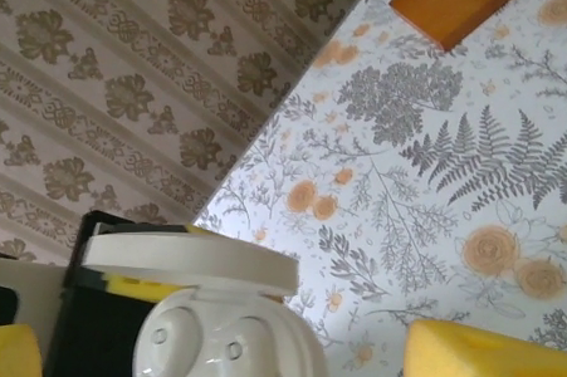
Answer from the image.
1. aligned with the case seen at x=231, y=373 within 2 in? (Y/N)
Y.
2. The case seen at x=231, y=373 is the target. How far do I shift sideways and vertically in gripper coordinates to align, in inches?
right 0.1, down 1.2
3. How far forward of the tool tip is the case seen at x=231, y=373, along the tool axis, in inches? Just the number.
0.8
